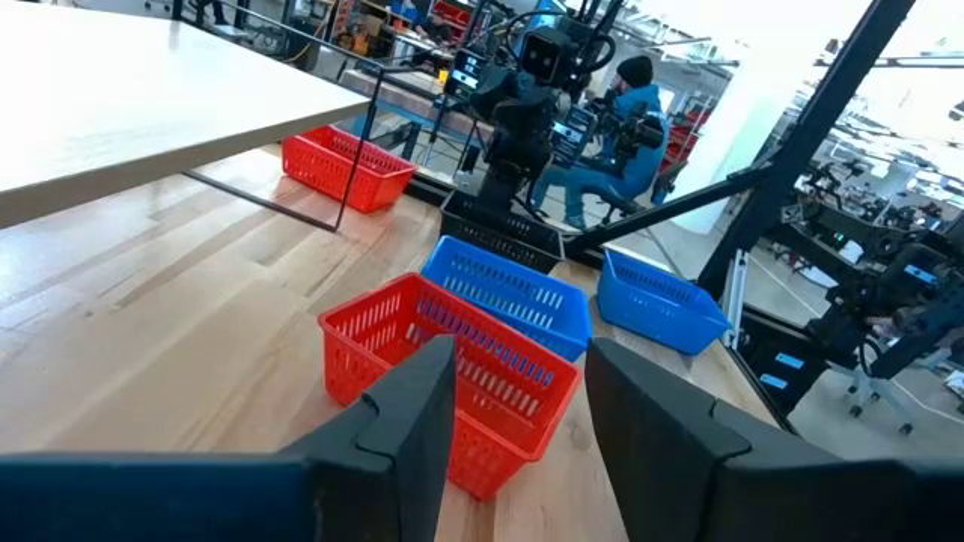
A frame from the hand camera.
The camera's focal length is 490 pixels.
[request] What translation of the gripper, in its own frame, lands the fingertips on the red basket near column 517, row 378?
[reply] 0.013 meters to the right / 0.142 meters down / 0.221 meters forward.
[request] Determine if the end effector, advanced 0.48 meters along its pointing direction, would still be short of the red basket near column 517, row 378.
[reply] No.
